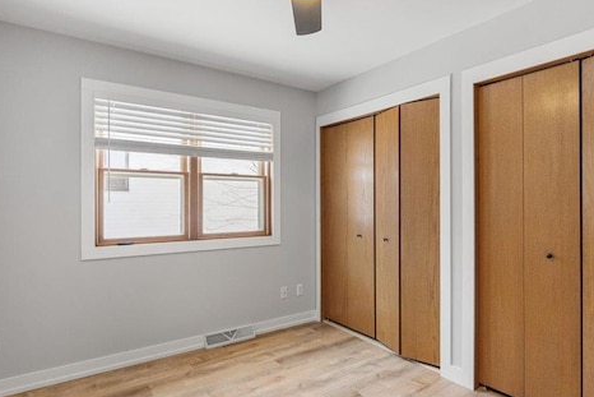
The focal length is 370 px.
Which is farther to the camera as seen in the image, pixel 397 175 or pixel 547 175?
pixel 397 175

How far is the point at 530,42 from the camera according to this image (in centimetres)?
218

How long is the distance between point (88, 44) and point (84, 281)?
1.80 m

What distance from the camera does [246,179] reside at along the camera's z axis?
3779 mm

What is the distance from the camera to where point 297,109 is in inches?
159

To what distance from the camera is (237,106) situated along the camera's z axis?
11.9ft

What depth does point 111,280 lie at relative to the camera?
3.05 m

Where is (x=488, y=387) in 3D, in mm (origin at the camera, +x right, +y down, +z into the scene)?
(1331, 1303, 2434)

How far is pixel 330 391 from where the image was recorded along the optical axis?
2.54m

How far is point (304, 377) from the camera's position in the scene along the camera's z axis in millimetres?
2763

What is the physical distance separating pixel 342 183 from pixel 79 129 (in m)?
2.30

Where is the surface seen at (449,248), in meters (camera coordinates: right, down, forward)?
(1.13, 0.37, 2.64)

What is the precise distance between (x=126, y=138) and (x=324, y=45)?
176cm

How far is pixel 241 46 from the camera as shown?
3017 millimetres

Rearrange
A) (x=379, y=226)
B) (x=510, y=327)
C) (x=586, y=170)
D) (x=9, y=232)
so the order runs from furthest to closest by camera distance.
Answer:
(x=379, y=226) → (x=9, y=232) → (x=510, y=327) → (x=586, y=170)

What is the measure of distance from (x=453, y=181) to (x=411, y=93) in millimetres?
833

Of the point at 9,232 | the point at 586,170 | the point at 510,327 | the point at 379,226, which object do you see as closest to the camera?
the point at 586,170

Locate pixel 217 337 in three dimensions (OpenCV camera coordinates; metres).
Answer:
(-0.71, 1.27, 3.45)

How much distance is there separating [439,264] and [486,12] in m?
1.79

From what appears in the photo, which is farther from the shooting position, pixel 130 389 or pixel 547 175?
pixel 130 389

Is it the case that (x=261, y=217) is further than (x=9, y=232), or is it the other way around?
(x=261, y=217)

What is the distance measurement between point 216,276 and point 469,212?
229 cm

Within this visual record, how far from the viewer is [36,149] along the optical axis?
111 inches
